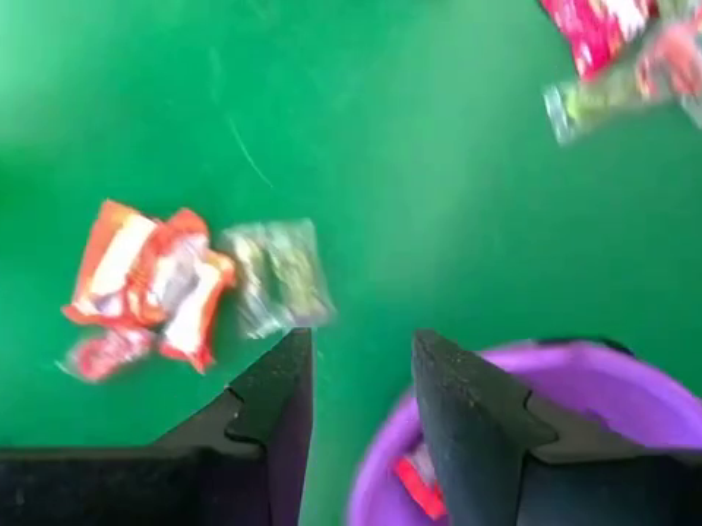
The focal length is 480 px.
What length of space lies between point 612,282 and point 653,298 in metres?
0.03

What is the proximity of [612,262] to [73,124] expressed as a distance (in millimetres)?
385

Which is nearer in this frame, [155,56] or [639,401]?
[639,401]

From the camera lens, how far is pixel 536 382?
19.7 cm

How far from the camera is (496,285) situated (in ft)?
1.08

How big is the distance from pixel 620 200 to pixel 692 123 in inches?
2.82

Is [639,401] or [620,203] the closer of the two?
[639,401]

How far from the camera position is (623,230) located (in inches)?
13.08

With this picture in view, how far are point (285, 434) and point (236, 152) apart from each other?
0.28m

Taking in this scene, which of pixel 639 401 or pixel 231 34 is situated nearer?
pixel 639 401

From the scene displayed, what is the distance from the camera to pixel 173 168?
323 mm

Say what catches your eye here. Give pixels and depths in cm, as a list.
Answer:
- purple cup (628, 398): 20.5 cm
- red candy (420, 482): 29.1 cm

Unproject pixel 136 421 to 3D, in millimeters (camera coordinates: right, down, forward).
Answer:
(-149, 110, 317)

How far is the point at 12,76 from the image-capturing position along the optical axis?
0.32 m

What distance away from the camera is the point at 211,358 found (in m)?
0.32

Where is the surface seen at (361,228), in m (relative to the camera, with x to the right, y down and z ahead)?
(0.007, -0.023, 0.326)

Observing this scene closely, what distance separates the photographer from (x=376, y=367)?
0.32 meters

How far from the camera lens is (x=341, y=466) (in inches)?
12.66
